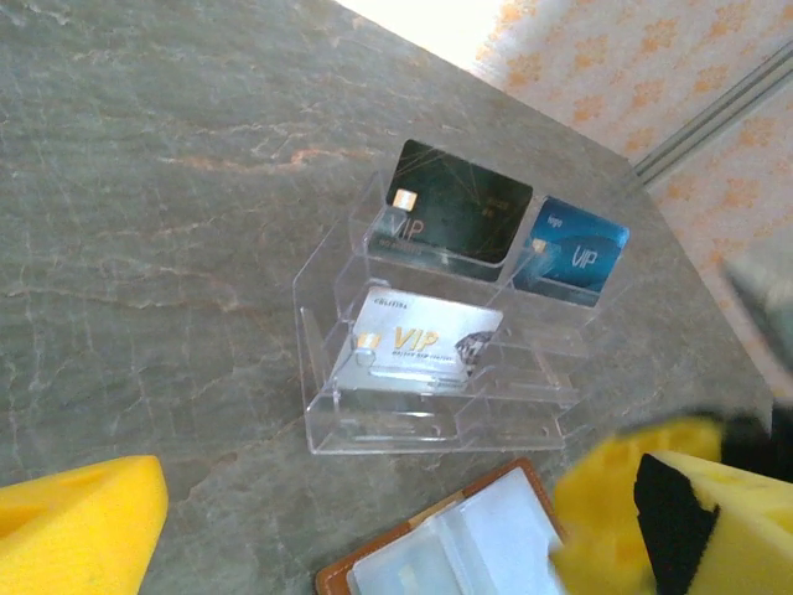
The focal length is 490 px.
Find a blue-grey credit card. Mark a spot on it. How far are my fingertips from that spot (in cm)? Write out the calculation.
Where the fingertips would meet: at (396, 479), depth ≈ 9.4 cm
Blue-grey credit card: at (587, 242), depth ≈ 30.1 cm
Forward = object depth - fingertip depth = 30.1 - 9.4 = 20.7 cm
Right of the fingertips ≈ 12.1 cm
Down from the fingertips ≈ -7.0 cm
Distance = √(forward² + right² + down²) = √(20.7² + 12.1² + (-7.0)²) = 25.0 cm
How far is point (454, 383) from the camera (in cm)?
27.5
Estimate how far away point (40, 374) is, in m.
0.194
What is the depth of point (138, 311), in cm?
22.9
